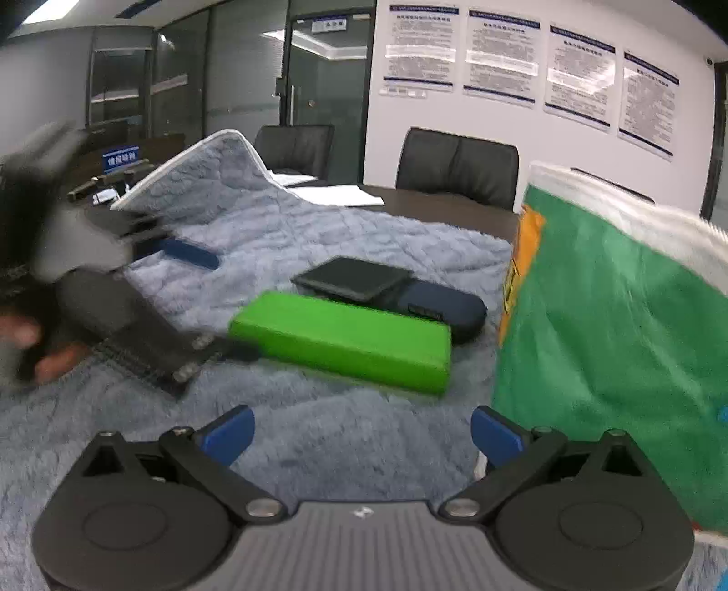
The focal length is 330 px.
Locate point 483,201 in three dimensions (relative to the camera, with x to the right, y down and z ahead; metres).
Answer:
(0.460, -0.488, 1.177)

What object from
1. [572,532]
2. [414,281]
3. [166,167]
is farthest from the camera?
[166,167]

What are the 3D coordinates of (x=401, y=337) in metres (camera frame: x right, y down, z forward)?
(0.025, 0.006, 0.224)

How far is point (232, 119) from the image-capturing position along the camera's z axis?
9.658 ft

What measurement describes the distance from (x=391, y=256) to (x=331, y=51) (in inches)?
122.75

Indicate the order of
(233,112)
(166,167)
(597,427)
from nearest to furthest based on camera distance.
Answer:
(597,427) < (166,167) < (233,112)

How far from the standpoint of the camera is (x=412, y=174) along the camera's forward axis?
3.978 feet

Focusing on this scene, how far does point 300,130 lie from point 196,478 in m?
1.88

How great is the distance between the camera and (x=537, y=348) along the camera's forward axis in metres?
0.13

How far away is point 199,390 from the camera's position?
0.20 meters

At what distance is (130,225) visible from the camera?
18.8 centimetres

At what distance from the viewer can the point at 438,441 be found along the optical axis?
17.9cm

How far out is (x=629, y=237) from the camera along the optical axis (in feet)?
0.30

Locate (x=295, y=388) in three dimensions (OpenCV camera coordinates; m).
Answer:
(-0.043, 0.038, 0.209)

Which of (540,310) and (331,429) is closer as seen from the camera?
(540,310)

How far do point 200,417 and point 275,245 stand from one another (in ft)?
0.89

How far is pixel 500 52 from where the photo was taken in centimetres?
186.1

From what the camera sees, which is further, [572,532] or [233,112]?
[233,112]

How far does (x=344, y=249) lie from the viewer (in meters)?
0.40

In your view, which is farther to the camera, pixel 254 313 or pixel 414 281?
pixel 414 281

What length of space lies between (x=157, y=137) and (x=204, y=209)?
2061 millimetres

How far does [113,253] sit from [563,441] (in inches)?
9.16

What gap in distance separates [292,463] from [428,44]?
3.10 m
